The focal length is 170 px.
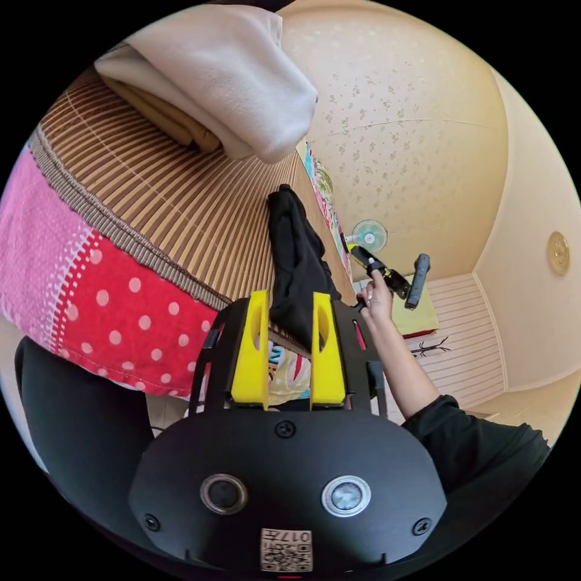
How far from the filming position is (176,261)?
0.350 ft

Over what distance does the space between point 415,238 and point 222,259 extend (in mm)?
2619

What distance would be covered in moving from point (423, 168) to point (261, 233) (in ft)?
6.866

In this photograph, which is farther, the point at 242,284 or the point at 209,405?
the point at 242,284

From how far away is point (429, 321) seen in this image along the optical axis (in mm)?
2121

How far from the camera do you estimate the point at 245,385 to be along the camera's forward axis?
0.065 m

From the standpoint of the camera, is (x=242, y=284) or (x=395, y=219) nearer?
(x=242, y=284)

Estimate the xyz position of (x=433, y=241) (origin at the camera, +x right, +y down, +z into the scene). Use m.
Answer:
(2.038, -0.807, 1.915)

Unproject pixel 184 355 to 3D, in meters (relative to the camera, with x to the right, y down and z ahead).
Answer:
(-0.083, 0.045, 0.111)

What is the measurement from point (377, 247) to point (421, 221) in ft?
2.689

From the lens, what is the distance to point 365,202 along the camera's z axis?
1.636 m

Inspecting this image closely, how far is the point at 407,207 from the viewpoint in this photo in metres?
1.590

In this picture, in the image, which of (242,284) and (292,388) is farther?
(292,388)

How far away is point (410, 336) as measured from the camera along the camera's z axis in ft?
7.889

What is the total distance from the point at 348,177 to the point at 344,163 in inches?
5.94

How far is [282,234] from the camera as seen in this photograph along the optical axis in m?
0.263

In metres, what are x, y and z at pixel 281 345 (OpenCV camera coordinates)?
(-0.017, 0.068, 0.230)

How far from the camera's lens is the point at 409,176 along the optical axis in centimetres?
128.2

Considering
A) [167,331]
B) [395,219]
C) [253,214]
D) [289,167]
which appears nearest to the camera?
[167,331]

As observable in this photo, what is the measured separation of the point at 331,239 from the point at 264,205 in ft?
2.855

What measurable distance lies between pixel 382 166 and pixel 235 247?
1.906 m

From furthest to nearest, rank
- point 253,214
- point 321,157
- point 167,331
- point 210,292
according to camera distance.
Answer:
point 321,157 → point 253,214 → point 210,292 → point 167,331

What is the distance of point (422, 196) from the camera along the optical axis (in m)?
1.427
